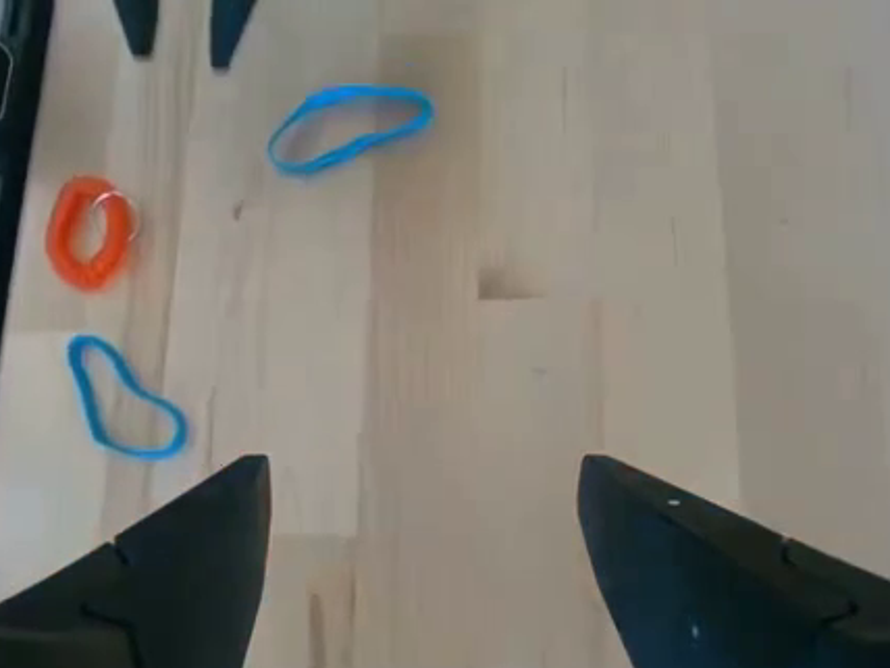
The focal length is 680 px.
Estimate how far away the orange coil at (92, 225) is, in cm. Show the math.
True size ≈ 5.3 cm
Edge pixels: (72, 284), (108, 182)
Size in the image = √((108 − 72)² + (284 − 182)²) = 108 px
Distance from the camera = focal length × true size ÷ size in the image = 680 × 5.3 ÷ 108 = 33.4 cm
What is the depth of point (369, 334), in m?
0.286
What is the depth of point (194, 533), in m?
0.076
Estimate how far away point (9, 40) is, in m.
0.366
